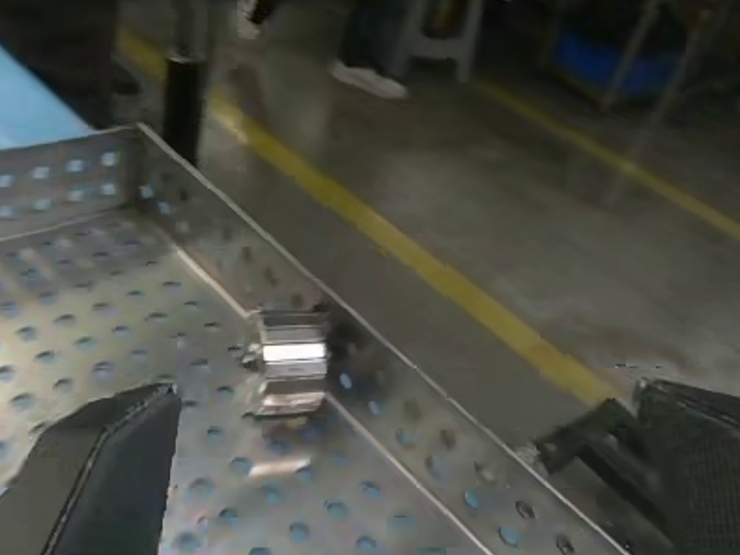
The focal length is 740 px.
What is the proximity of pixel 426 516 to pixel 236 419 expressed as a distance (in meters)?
0.071

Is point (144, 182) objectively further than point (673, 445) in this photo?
Yes

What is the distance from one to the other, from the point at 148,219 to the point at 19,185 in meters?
0.054

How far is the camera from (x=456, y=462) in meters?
0.227

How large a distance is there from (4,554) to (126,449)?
2.1 centimetres

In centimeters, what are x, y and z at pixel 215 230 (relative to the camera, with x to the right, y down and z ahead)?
(-6.1, -1.8, 29.0)

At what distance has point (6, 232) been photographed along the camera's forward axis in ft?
0.952

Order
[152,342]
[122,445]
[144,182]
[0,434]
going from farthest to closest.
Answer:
1. [144,182]
2. [152,342]
3. [0,434]
4. [122,445]

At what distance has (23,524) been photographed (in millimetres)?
64

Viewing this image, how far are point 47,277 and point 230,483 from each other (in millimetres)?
120

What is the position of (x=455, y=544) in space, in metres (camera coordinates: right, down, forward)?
(0.026, 0.081, 0.219)

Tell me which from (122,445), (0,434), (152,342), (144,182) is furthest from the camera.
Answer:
(144,182)

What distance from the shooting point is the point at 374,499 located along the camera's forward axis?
22.7 centimetres

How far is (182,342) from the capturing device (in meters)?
0.269

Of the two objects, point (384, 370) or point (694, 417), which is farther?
point (384, 370)

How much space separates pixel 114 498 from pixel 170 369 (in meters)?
0.186

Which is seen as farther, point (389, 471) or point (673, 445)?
point (389, 471)

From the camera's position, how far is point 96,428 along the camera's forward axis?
0.261ft

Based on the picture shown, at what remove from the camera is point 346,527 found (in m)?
0.217

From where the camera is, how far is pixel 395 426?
0.242 metres

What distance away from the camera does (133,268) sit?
0.296 metres

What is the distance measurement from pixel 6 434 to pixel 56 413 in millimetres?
16

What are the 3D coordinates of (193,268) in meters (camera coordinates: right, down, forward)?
(-0.073, -0.004, 0.302)
